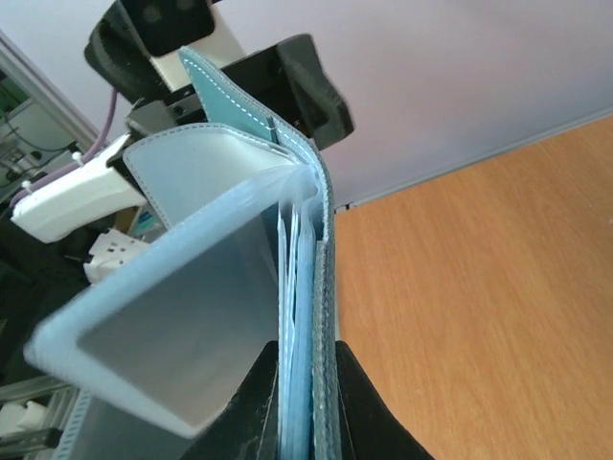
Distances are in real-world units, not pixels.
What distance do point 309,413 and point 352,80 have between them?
642 millimetres

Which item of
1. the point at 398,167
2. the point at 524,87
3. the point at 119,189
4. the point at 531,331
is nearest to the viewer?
the point at 119,189

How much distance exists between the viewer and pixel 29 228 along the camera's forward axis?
42.1 cm

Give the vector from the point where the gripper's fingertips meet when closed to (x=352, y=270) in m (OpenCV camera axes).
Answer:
(0.082, 0.039, 0.538)

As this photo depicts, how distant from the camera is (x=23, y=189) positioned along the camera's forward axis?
1.390 feet

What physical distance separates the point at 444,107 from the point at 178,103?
1.883 ft

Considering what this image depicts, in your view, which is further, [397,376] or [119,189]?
[397,376]

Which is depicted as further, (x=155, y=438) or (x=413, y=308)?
(x=155, y=438)

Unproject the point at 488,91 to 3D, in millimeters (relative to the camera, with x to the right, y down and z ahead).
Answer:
(319, -235, 646)

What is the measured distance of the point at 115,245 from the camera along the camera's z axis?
49.0 centimetres

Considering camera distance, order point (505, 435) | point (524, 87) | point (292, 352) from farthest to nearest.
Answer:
1. point (524, 87)
2. point (505, 435)
3. point (292, 352)

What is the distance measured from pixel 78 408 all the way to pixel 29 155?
0.52 meters

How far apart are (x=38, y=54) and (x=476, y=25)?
0.69 m

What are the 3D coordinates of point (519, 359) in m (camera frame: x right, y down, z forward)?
(0.249, 0.153, 0.431)

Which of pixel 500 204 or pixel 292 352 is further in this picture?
pixel 500 204

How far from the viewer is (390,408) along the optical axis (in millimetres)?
460

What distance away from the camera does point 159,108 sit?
0.628 feet

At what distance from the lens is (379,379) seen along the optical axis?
49.0cm

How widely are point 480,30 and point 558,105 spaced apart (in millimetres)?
217

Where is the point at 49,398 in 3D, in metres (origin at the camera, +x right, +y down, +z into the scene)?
(-0.526, 0.353, 0.769)

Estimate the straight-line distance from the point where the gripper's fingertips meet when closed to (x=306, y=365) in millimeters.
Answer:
32

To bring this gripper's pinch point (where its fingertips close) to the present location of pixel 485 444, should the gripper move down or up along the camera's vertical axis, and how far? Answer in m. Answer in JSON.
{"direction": "down", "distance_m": 0.195}

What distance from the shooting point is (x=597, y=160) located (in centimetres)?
55.7

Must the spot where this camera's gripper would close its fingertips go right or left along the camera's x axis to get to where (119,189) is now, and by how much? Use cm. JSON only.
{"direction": "left", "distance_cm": 17.8}

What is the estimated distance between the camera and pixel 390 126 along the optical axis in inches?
27.26

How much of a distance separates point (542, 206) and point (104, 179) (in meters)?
0.57

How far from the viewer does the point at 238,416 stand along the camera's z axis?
58 mm
